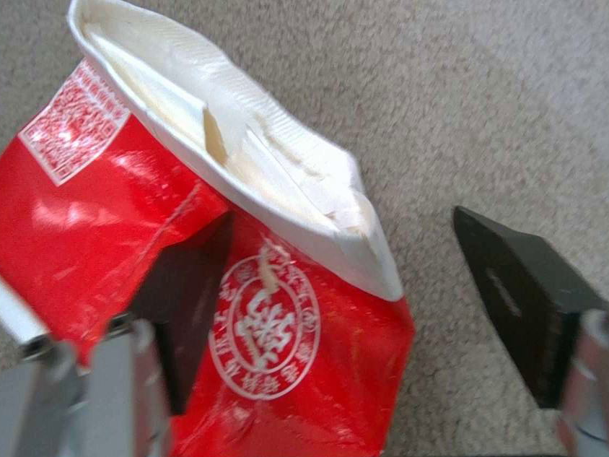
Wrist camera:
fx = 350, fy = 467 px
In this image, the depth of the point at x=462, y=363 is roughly 13.2 centimetres.
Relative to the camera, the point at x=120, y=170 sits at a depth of 14.3 centimetres.
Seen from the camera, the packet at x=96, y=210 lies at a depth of 14.0 centimetres.
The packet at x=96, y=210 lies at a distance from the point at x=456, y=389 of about 14.8 centimetres.
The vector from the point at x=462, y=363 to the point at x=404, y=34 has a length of 11.2 centimetres.
